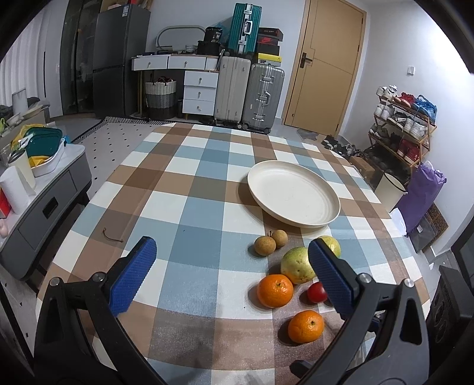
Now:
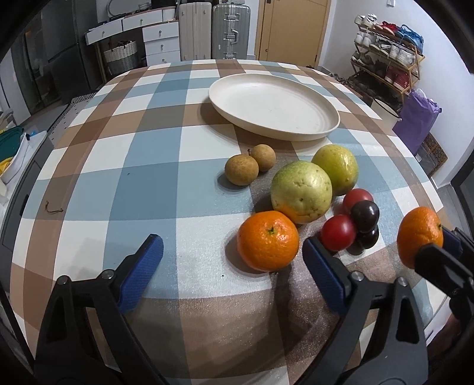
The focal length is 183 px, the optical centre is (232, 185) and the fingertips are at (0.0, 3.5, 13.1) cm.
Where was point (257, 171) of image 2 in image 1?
[274, 248]
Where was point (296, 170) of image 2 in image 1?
[298, 254]
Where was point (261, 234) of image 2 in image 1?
[273, 286]
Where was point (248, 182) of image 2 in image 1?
[268, 254]
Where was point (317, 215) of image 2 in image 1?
[306, 280]
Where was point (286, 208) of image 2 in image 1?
[288, 273]
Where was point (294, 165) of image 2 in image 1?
[297, 250]
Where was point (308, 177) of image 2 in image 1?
[304, 259]
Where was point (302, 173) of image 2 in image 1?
[301, 256]
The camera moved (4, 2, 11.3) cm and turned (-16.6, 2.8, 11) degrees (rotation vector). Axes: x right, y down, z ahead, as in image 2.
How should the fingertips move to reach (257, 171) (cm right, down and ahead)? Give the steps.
Match in image 1: (274, 248)
Lens distortion: too large to triangulate
Estimated depth ~ 19.7 cm
Right of the camera = (x - centre x) * depth / focal length = (257 - 232) * 19.7 / 183 = 2.7 cm
Down from the camera = (y - centre y) * depth / focal length = (171 - 185) * 19.7 / 183 = -1.5 cm
Offset = (right, down, depth) - fingertips = (2.7, -1.5, 19.7) - (0.0, 3.5, 13.1) = (2.7, -5.0, 6.6) cm
Between the fingers? no
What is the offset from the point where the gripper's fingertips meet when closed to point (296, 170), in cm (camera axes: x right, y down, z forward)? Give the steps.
Match in image 1: (298, 254)
Lens distortion: too large to triangulate
Estimated depth ~ 15.1 cm
Right of the camera ~ 5.6 cm
Down from the camera ~ -1.3 cm
Offset = (right, down, depth) - fingertips = (5.6, -1.3, 15.1) - (0.0, 3.5, 13.1) = (5.6, -4.8, 2.0) cm
Between the fingers? no
